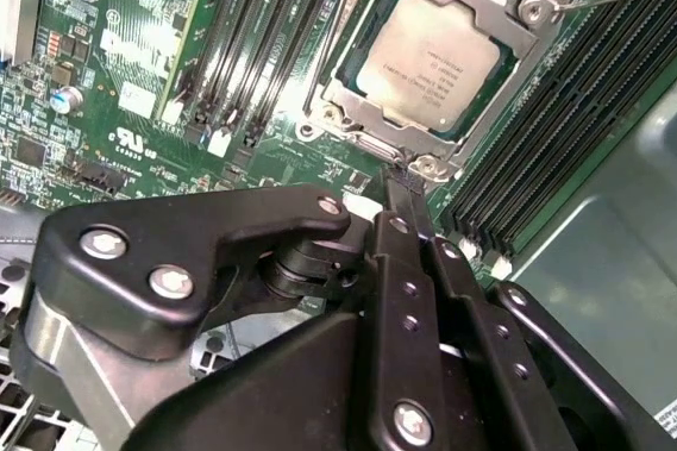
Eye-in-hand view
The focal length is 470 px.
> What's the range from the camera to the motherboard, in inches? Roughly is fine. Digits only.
7
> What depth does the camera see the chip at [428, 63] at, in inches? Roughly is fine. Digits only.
7
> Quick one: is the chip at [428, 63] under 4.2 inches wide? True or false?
true
